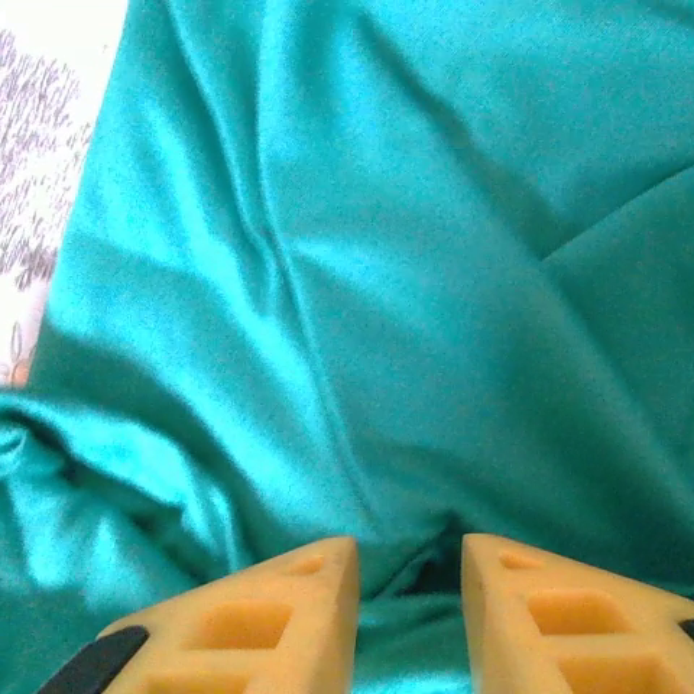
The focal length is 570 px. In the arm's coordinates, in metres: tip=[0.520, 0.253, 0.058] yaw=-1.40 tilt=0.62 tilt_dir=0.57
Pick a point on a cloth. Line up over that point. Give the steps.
Cloth: at (422, 273)
Spot straight below the gripper: (435, 538)
Gap right in the image ≈ -0.002 m
Gap up in the image ≈ 0.054 m
Image right, in the arm's axes = (cos(yaw), sin(yaw)) = (cos(-1.40), sin(-1.40)) = (0.170, -0.985)
Image up, in the arm's axes = (-sin(yaw), cos(yaw)) = (0.985, 0.170)
Move = gap right * image right + gap up * image up = -0.002 * (0.170, -0.985) + 0.054 * (0.985, 0.170) = (0.053, 0.011) m
New position = tip + move = (0.520, 0.253) + (0.053, 0.011) = (0.573, 0.264) m
Distance to move = sqrt(0.053^2 + 0.011^2) = 0.054 m
Lined up already (within 0.02 m)? 0.054 >= 0.02, so no
